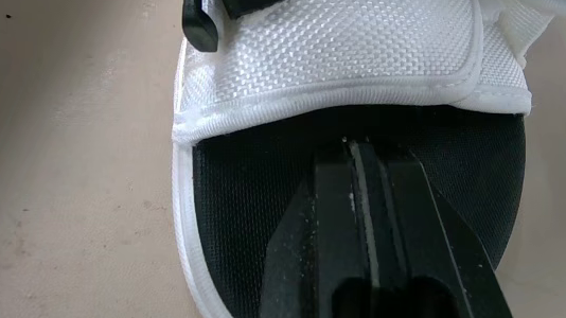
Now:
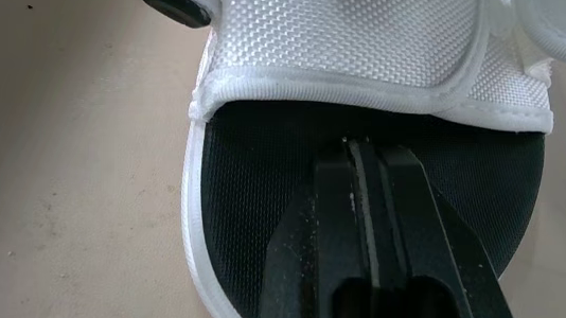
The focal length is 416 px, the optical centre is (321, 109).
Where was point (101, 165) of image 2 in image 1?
[75, 180]
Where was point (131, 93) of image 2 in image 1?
[110, 105]
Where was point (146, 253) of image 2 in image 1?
[119, 272]
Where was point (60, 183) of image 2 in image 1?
[32, 199]
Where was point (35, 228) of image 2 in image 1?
[3, 245]
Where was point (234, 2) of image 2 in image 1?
moved
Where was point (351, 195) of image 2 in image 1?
on the gripper
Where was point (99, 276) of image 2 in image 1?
[68, 296]
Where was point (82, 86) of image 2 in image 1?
[59, 97]
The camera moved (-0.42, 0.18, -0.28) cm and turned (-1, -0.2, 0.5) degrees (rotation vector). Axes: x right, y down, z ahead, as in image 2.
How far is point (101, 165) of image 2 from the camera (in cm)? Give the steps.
Match in image 1: (75, 180)
Lens distortion: small
Corrected for the turn = (75, 180) rotated by (1, 0.2, -0.5) degrees = (78, 175)
Parallax in x = 78 − 101 = -23 px
Pixels from centre = 78 − 321 = -243 px
Depth = (focal length × move right − pixels from centre × move ahead) / parallax = (416 × (-0.42) − (-243) × (-0.28)) / (-23) = (-174.72 − 68.04) / (-23) = -242.76 / (-23) = 10.6 cm
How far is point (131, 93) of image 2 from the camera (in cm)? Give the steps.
Match in image 1: (110, 105)
Lens distortion: small
Corrected for the turn = (110, 105) rotated by (1, 0.2, -0.5) degrees = (112, 100)
Parallax in x = 112 − 131 = -19 px
Pixels from centre = 112 − 321 = -209 px
Depth = (focal length × move right − pixels from centre × move ahead) / parallax = (416 × (-0.42) − (-209) × (-0.28)) / (-19) = (-174.72 − 58.52) / (-19) = -233.24 / (-19) = 12.3 cm
